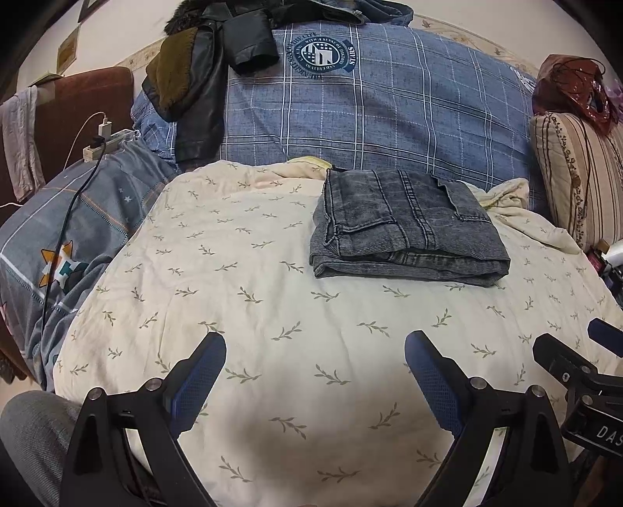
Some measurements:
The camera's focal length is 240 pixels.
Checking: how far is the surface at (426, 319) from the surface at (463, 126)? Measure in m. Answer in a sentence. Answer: As the crow flies, the surface at (426, 319) to the surface at (463, 126) is 0.472 m.
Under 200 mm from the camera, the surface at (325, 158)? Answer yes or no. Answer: No
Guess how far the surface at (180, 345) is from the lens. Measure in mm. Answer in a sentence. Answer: The surface at (180, 345) appears at a camera distance of 177 mm.
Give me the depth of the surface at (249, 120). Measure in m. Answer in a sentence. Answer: The range from the camera to the surface at (249, 120) is 0.444 m.
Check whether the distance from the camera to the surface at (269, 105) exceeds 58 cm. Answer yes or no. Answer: No
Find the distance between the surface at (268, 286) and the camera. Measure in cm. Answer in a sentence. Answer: In camera coordinates, the surface at (268, 286) has a depth of 23.3 cm.
